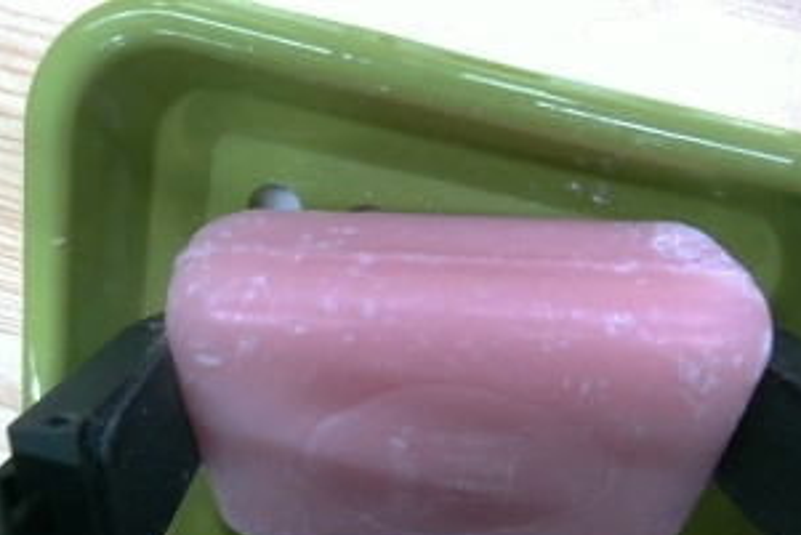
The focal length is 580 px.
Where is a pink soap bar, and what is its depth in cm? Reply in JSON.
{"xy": [469, 379], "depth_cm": 6.8}
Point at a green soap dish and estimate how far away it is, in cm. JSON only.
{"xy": [203, 99], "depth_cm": 9.3}
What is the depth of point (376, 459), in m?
0.076
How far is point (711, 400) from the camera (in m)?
0.069
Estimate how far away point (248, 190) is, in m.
0.105
